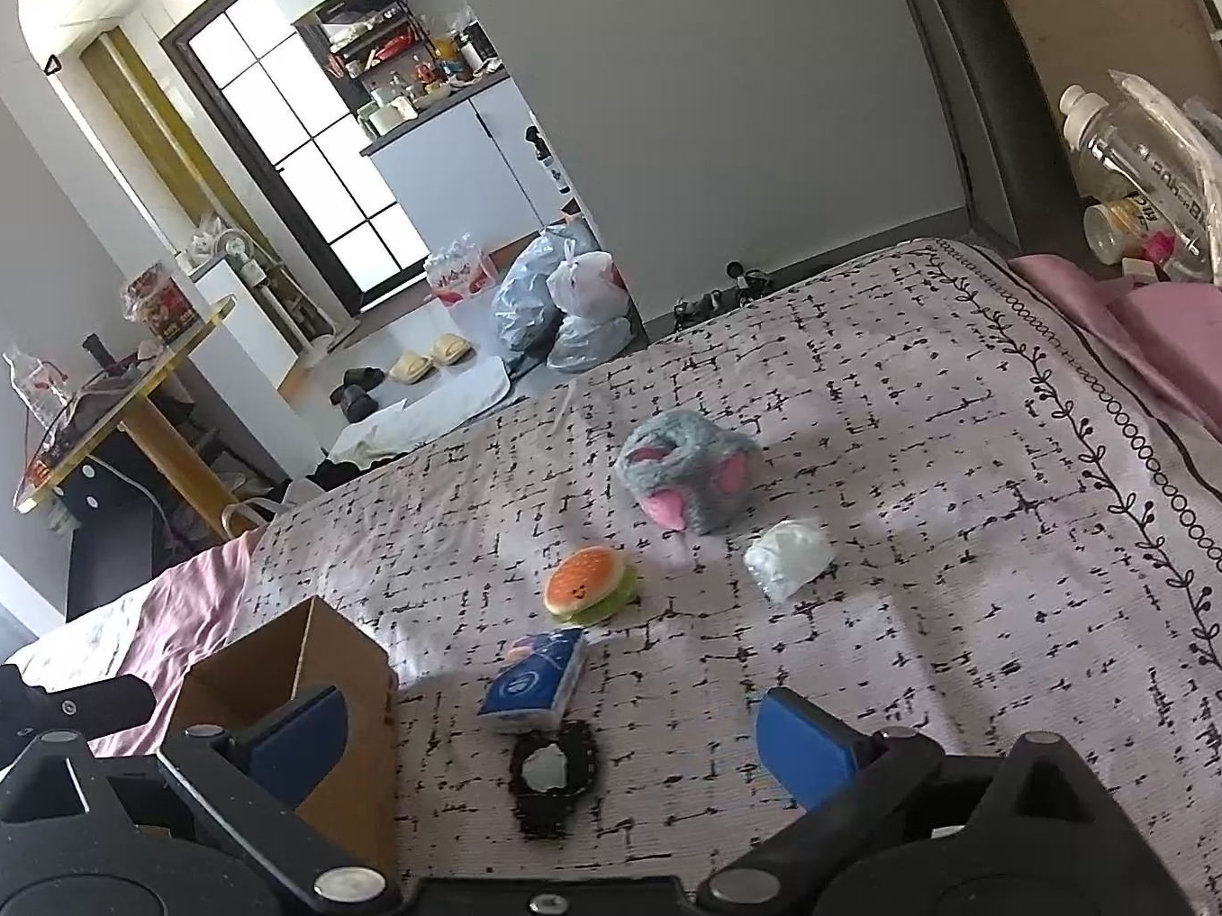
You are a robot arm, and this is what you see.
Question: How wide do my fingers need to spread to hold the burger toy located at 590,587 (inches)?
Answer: Looks like 2.5 inches.

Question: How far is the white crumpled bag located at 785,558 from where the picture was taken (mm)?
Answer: It's about 359 millimetres away.

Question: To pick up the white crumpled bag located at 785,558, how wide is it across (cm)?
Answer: Somewhere near 5.0 centimetres.

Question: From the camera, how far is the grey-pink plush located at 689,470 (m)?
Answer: Estimated at 0.419 metres.

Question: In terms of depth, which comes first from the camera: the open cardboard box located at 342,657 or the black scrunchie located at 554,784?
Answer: The black scrunchie sits closer.

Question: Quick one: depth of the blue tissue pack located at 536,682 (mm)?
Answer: Its depth is about 385 millimetres.

